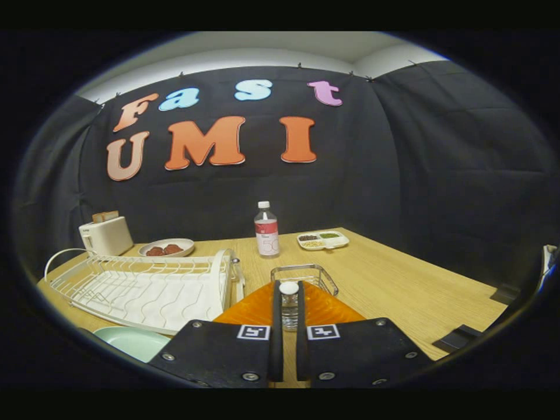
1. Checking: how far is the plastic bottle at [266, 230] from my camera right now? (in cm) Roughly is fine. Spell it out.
Fifty centimetres.
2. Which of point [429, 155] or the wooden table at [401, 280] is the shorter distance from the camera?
The wooden table at [401, 280].
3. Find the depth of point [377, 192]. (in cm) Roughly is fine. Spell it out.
Eighty-two centimetres.
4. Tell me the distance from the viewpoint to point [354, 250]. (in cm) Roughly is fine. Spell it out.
Fifty-three centimetres.
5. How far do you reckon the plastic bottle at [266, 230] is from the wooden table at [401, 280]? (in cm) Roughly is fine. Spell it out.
Thirty-six centimetres.
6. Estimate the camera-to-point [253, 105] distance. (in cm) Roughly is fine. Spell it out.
Sixty-nine centimetres.
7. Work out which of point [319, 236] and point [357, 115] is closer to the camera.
Point [319, 236].
